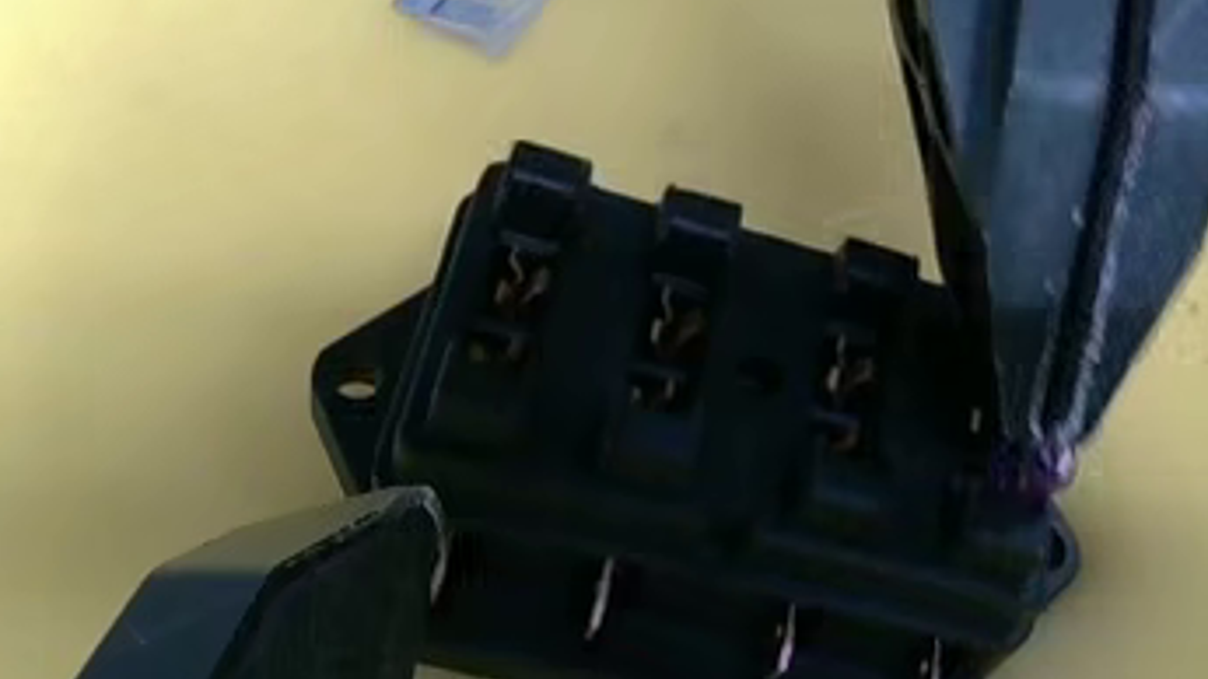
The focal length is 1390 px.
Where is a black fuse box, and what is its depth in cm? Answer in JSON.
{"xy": [702, 439], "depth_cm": 12.1}
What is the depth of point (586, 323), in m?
0.125
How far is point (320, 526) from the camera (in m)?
0.089
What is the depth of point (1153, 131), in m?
0.104
